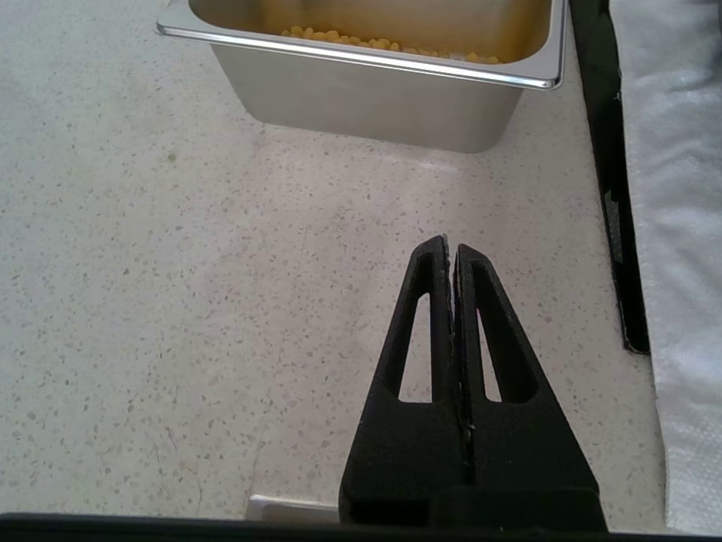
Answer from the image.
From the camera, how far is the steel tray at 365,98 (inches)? 11.5
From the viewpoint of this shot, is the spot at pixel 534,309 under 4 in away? No
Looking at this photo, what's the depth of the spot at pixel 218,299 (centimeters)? 29.1
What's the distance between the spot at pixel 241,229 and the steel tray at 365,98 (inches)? 4.3
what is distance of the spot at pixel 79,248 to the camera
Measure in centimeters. 31.4
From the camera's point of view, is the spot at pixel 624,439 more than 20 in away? No
